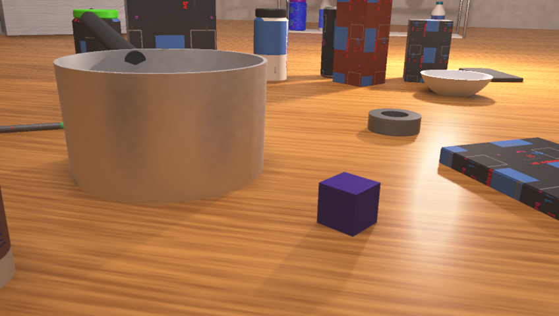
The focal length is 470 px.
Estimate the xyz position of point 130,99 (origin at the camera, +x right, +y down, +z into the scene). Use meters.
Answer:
(-0.101, -0.040, 0.318)

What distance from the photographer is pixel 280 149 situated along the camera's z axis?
474mm

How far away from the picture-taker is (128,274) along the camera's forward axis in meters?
0.26

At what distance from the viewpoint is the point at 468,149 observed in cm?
43.7

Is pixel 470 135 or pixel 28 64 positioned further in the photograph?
pixel 28 64

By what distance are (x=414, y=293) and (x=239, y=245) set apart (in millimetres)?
106

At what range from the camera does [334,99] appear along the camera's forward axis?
2.384ft

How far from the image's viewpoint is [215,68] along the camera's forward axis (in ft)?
1.54

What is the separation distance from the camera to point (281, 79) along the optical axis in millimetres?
850

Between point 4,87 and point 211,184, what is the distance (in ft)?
1.92

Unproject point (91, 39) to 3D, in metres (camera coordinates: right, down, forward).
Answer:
(-0.340, -0.216, 0.851)

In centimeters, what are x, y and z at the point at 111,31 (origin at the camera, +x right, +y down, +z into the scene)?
(-18.1, -13.7, 50.8)

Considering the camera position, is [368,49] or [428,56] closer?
[368,49]

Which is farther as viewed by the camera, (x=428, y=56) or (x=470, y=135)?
(x=428, y=56)

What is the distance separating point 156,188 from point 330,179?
0.413ft

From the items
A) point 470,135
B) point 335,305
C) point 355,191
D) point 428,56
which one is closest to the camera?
point 335,305

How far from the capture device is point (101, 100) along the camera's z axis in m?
0.32

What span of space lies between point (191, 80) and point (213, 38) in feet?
2.25

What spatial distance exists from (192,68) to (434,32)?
0.55 metres

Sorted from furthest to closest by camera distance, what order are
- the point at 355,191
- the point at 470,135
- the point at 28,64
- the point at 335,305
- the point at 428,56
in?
the point at 28,64 > the point at 428,56 > the point at 470,135 > the point at 355,191 > the point at 335,305

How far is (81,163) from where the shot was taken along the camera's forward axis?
0.35 meters

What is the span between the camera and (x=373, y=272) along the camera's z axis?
262mm

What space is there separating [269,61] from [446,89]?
302mm
